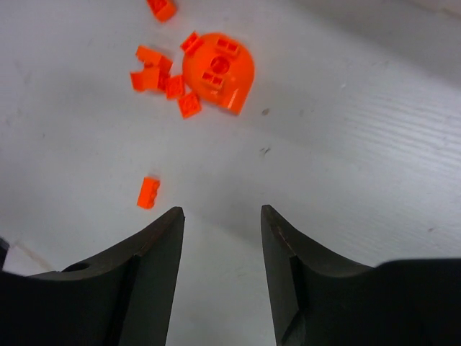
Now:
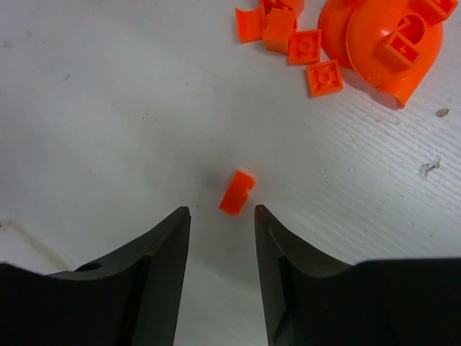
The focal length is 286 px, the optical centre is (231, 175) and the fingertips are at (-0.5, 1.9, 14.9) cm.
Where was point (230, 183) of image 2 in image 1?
[142, 186]
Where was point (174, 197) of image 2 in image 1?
[112, 203]
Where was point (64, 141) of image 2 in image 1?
[43, 177]
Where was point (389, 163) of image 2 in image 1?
[239, 153]
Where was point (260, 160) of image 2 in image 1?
[161, 167]
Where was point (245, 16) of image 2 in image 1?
[137, 76]
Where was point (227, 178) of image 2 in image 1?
[141, 184]
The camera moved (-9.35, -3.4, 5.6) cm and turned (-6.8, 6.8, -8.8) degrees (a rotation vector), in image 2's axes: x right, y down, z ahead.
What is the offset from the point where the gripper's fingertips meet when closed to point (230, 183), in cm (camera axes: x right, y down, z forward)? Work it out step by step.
Same point in image 1: (142, 186)
Lens distortion: small
With the camera's turn undone = (142, 186) rotated by (6.8, -6.8, 8.8) degrees = (105, 135)
Disparity in x = 105 − 230 = -125 px
Pixels from centre = 105 − 231 = -126 px
Depth = (focal length × move right − pixels from centre × move ahead) / disparity = (286 × (-9.35) − (-126) × 5.6) / (-125) = (-2674.1 − (-705.6)) / (-125) = -1968.5 / (-125) = 15.7 cm
Right of the camera = (x − centre x) × depth / focal length = (230 − 231) × 15.7 / 286 = -0.1 cm
Down from the camera = (y − centre y) × depth / focal length = (183 − 175) × 15.7 / 286 = 0.4 cm
Offset = (right, down, depth) − fingertips = (-0.1, 0.4, 15.7) − (-0.5, 1.9, 14.9) = (0.4, -1.5, 0.8) cm
If I closed now, would that point be between the fingertips? no
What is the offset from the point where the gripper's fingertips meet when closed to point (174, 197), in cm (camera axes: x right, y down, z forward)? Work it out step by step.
Same point in image 1: (112, 203)
Lens distortion: small
With the camera's turn undone = (112, 203) rotated by (6.8, -6.8, 8.8) degrees = (70, 147)
Disparity in x = 70 − 174 = -104 px
Pixels from centre = 70 − 231 = -161 px
Depth = (focal length × move right − pixels from centre × move ahead) / disparity = (286 × (-9.35) − (-161) × 5.6) / (-104) = (-2674.1 − (-901.6)) / (-104) = -1772.5 / (-104) = 17.0 cm
Right of the camera = (x − centre x) × depth / focal length = (174 − 231) × 17.0 / 286 = -3.4 cm
Down from the camera = (y − centre y) × depth / focal length = (197 − 175) × 17.0 / 286 = 1.3 cm
Offset = (right, down, depth) − fingertips = (-3.4, 1.3, 17.0) − (-0.5, 1.9, 14.9) = (-2.9, -0.6, 2.1) cm
If I closed now, would that point be between the fingertips? no
